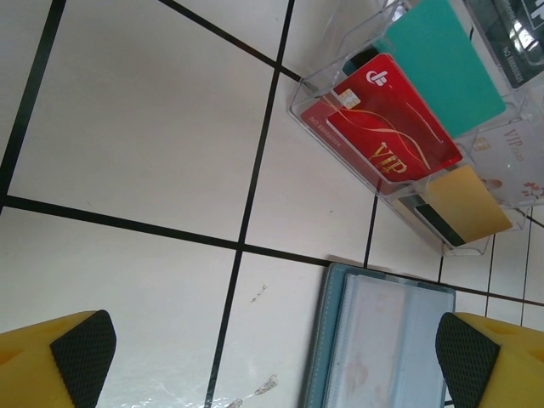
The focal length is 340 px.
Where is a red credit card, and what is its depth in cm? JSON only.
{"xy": [384, 118], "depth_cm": 18.5}
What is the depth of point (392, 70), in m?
0.163
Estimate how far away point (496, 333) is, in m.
0.075
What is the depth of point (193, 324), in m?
0.156
